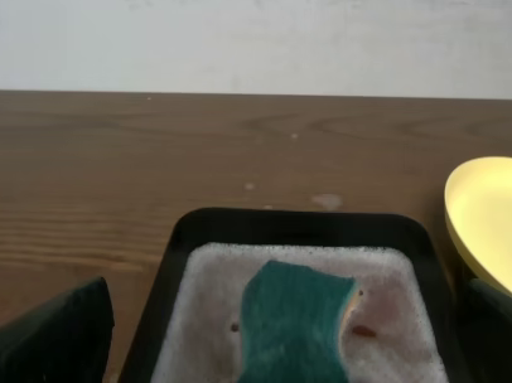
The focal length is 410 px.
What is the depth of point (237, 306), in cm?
28.5
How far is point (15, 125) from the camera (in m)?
0.513
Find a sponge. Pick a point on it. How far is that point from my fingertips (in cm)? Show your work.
Where the fingertips would meet: pixel (281, 301), depth ~ 9.5 cm
Sponge: pixel (295, 320), depth ~ 24.6 cm
Forward = object depth - fingertip depth = 24.6 - 9.5 = 15.1 cm
Right of the fingertips ~ 0.7 cm
Down from the fingertips ~ 6.5 cm
Total distance = sqrt(forward**2 + right**2 + down**2) = sqrt(15.1**2 + 0.7**2 + 6.5**2) = 16.5 cm
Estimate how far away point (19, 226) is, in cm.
35.5
